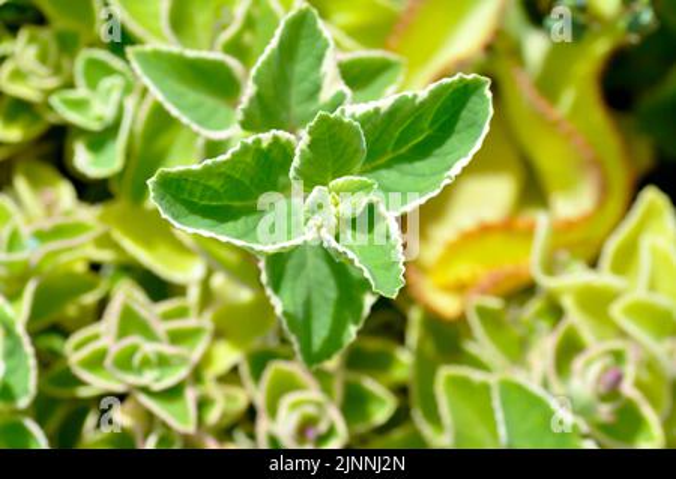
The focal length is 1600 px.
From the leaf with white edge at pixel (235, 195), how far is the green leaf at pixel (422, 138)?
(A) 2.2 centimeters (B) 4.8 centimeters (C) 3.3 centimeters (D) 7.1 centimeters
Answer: (B) 4.8 centimeters
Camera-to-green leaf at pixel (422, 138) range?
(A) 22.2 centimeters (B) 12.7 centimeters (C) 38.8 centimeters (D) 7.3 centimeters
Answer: (C) 38.8 centimeters
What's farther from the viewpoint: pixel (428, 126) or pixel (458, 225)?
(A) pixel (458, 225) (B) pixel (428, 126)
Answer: (A) pixel (458, 225)
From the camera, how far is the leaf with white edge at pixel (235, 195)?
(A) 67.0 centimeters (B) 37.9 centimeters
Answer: (B) 37.9 centimeters
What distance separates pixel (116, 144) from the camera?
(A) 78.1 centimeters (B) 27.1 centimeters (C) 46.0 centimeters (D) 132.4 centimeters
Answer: (C) 46.0 centimeters
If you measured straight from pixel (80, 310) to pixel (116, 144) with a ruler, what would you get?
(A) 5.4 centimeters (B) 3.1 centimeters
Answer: (A) 5.4 centimeters
